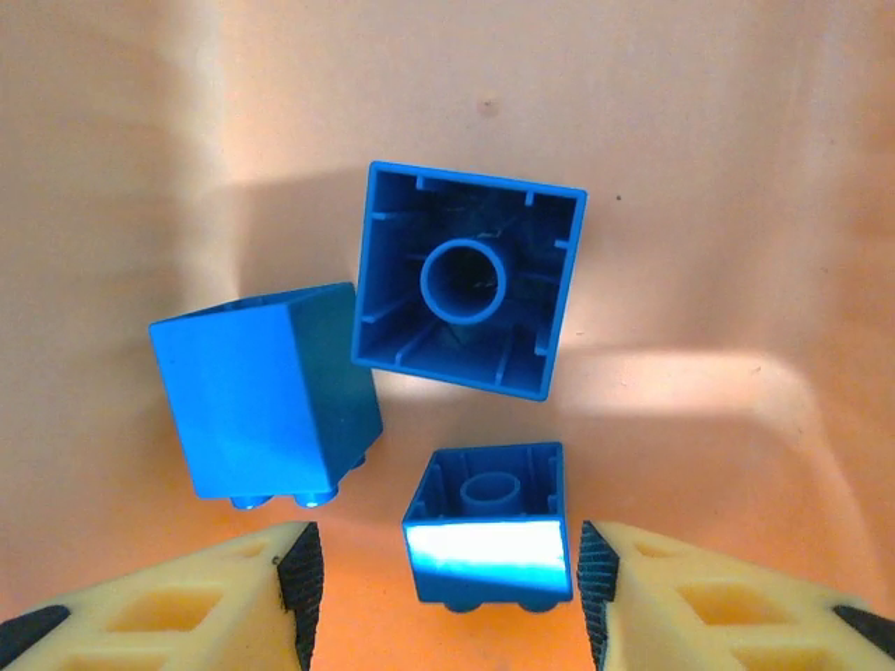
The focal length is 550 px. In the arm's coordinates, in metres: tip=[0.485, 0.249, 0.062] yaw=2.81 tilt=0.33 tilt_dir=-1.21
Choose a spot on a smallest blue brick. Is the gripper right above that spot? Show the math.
Smallest blue brick: pixel (488, 547)
Going straight down, the gripper lands at: (457, 532)
Gap right in the image ≈ 0.006 m
Gap up in the image ≈ -0.002 m
Image right, in the arm's axes = (cos(yaw), sin(yaw)) = (cos(2.81), sin(2.81)) = (-0.946, 0.326)
Image up, in the arm's axes = (-sin(yaw), cos(yaw)) = (-0.326, -0.946)
Move = gap right × image right + gap up × image up = 0.006 × (-0.946, 0.326) + (-0.002) × (-0.326, -0.946) = (-0.005, 0.004) m
Goal = tip + move = (0.485, 0.249) + (-0.005, 0.004) = (0.480, 0.253) m
Length of the move = √((-0.005)² + 0.004²) = 0.006 m
Lined up (within 0.02 m)? 0.006 < 0.02, so yes
